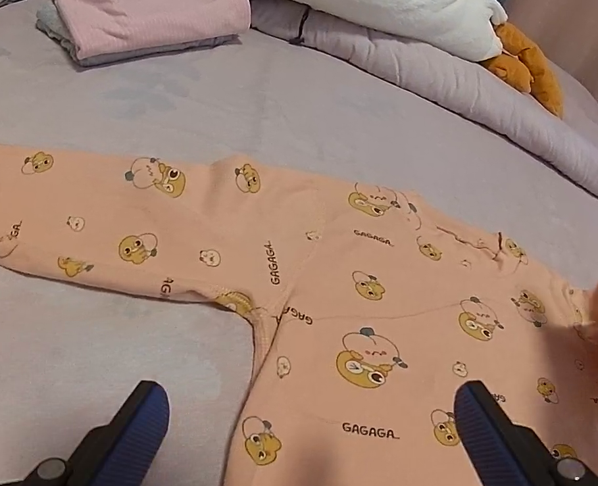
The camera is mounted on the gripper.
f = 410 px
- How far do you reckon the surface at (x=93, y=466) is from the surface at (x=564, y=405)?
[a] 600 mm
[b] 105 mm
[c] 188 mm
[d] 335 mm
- d
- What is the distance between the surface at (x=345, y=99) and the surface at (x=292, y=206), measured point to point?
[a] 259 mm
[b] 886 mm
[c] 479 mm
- a
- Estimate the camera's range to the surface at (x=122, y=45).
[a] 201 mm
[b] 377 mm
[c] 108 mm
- b
